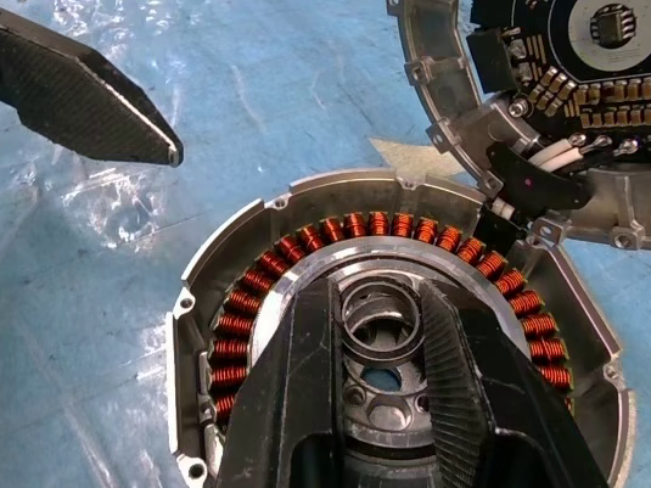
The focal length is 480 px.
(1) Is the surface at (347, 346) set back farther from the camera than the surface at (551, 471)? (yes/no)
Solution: Yes.
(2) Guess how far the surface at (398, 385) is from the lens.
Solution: 10 cm.
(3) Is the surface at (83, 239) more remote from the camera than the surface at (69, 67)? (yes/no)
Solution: Yes.
